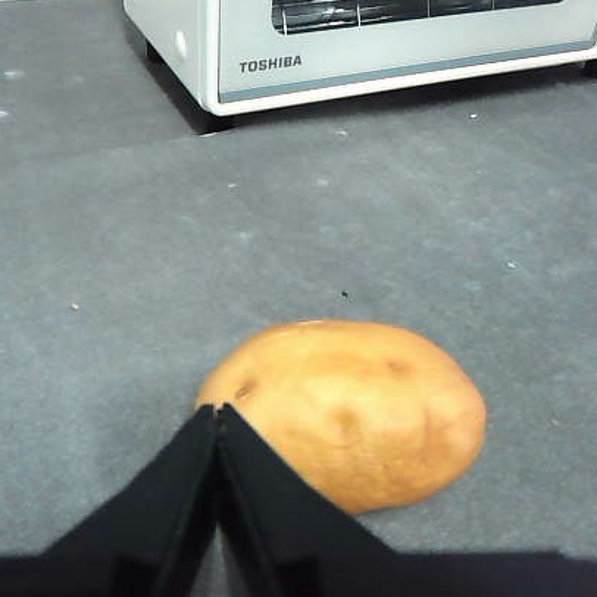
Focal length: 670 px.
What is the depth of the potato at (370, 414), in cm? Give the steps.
True span ≈ 7.6 cm
Edges: (258, 334), (459, 477)
Span in the image = sqrt((459 - 258)^2 + (477 - 334)^2) = 247 px
Depth = focal length * true span / span in the image = 670 * 7.6 / 247 = 20.6 cm
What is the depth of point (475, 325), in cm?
30.4
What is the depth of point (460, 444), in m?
0.20
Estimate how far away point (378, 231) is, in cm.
36.1
